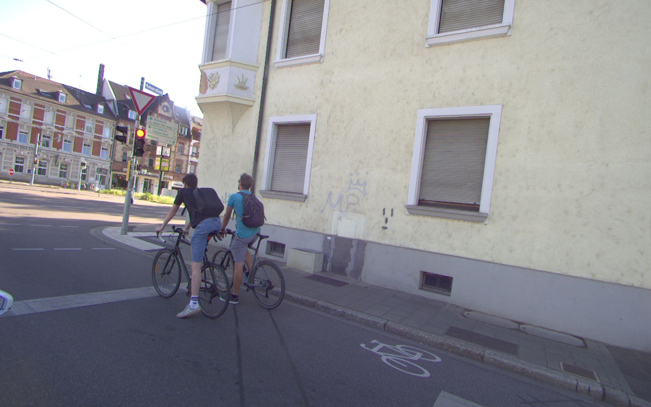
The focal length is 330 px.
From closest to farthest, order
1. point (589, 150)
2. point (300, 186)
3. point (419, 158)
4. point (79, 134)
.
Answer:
point (589, 150), point (419, 158), point (300, 186), point (79, 134)

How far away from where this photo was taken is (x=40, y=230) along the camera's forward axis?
9.21m

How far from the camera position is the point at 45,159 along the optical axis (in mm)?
47204

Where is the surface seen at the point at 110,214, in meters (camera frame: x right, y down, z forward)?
(-10.54, 0.07, 16.26)

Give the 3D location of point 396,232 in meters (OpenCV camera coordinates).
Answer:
(1.45, 0.39, 6.96)

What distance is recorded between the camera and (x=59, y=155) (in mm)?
48368

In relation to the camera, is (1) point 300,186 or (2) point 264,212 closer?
(2) point 264,212

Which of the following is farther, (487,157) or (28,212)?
(28,212)

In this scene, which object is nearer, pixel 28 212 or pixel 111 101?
pixel 28 212

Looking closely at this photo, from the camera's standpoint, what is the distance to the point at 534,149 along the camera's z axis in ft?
18.9

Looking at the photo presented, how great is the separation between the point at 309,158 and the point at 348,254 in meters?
2.46

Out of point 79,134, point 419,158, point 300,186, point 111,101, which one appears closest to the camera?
point 419,158

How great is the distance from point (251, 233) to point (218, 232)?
709 millimetres

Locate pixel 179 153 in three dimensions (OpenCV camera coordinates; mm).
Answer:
(-28546, -11020, 64658)

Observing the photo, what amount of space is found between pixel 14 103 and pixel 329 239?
56.5 metres

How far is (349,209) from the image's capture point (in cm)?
755

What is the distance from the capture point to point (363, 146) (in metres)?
7.44

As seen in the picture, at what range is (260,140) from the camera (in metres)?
9.02

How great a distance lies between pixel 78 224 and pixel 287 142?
26.6 feet

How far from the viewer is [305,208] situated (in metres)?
8.16

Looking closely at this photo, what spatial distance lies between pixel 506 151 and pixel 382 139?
7.85ft

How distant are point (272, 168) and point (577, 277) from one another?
6.87 meters

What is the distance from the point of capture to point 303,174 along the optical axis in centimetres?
844
